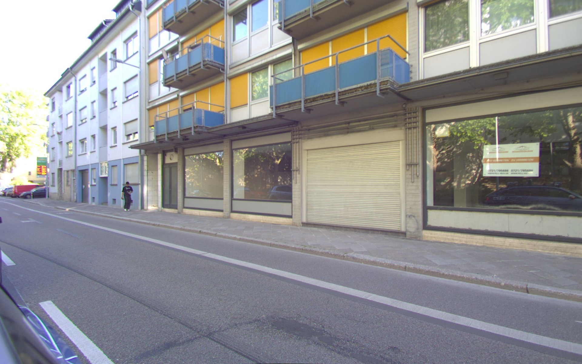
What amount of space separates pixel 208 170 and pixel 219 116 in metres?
4.65

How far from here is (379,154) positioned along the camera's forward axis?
28.3 ft

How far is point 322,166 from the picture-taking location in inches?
390

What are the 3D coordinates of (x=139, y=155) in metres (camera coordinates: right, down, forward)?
(-8.96, -1.50, 18.50)

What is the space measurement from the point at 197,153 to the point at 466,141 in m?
11.8

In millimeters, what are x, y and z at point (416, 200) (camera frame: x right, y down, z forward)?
(3367, 481, 7869)

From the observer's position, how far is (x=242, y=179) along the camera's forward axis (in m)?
13.6

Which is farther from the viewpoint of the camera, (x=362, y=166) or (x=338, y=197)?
(x=338, y=197)

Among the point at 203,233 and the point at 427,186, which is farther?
the point at 203,233

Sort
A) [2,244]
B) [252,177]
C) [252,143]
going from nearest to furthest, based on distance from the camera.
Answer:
1. [2,244]
2. [252,143]
3. [252,177]

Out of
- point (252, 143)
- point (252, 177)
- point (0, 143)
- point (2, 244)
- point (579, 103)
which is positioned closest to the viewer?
point (579, 103)

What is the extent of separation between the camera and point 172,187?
16.4 meters

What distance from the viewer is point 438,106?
7.56 meters

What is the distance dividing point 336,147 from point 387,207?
7.94ft

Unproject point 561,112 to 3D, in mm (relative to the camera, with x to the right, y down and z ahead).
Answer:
(5987, -1450, 6584)

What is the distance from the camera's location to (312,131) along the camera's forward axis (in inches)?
401

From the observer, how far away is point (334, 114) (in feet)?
31.3

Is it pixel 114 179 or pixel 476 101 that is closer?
pixel 476 101

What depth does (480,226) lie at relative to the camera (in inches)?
275

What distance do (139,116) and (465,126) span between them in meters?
17.5

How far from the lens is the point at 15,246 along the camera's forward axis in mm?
7980

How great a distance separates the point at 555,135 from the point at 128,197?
20.5 metres

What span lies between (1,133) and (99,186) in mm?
71514
